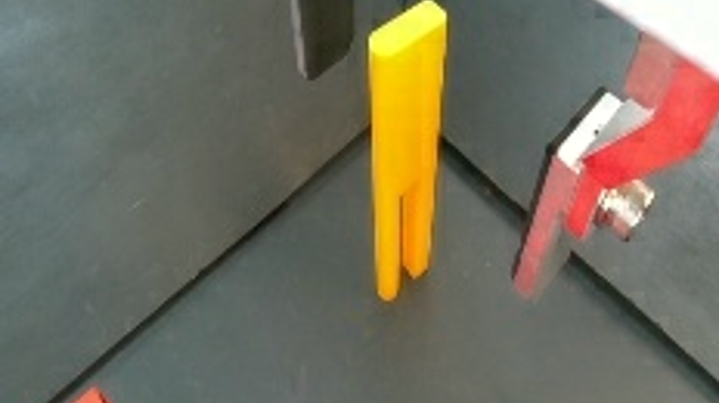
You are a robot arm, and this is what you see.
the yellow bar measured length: 15.1 cm
